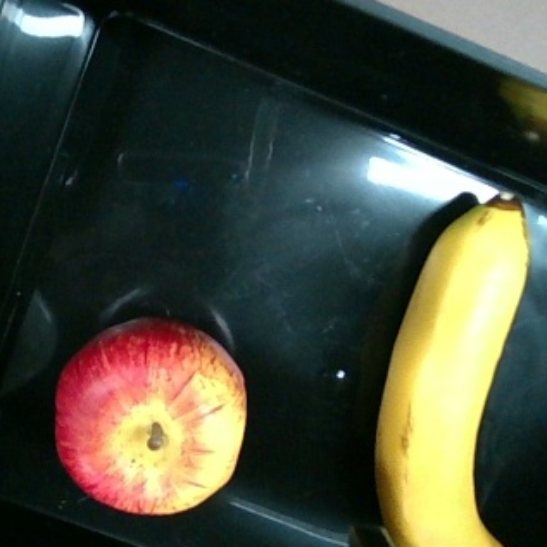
Question: Which half of the picture would contain the apple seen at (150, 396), left or right, after a flip that keeps the top and bottom edges where they are?
Answer: right

Question: Is it true that the banana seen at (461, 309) is anywhere but the right half of the image?
Answer: no

Question: Is pulling the apple to the left in the photo a way to move it away from the banana?
Answer: yes

